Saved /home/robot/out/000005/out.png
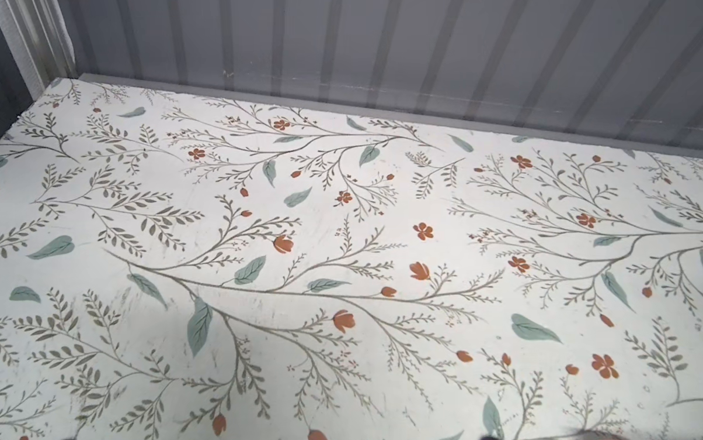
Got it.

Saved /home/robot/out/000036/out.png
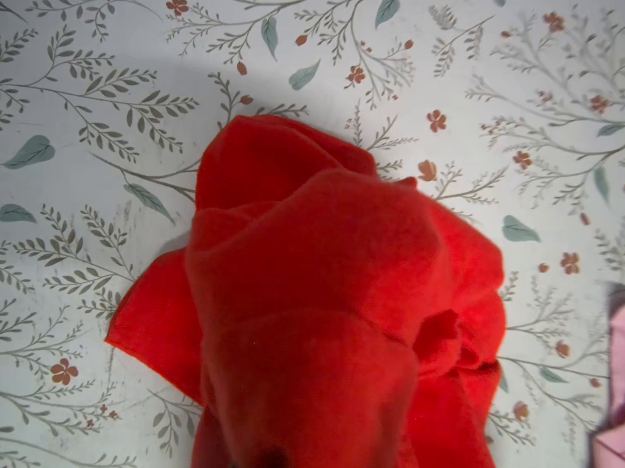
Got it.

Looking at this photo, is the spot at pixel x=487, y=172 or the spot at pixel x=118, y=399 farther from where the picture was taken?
the spot at pixel x=487, y=172
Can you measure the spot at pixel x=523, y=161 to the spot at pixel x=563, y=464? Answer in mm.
203 millimetres
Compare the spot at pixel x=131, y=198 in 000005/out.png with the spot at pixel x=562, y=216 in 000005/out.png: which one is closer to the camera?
the spot at pixel x=131, y=198 in 000005/out.png
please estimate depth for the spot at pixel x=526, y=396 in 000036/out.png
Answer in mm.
218 millimetres
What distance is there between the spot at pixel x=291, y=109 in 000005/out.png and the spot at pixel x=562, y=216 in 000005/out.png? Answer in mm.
269 millimetres
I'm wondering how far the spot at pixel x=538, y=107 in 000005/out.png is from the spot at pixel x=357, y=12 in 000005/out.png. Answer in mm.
225 millimetres
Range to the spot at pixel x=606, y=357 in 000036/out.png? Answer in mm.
237 millimetres
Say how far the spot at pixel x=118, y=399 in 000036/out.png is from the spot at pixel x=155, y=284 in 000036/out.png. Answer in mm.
69 millimetres
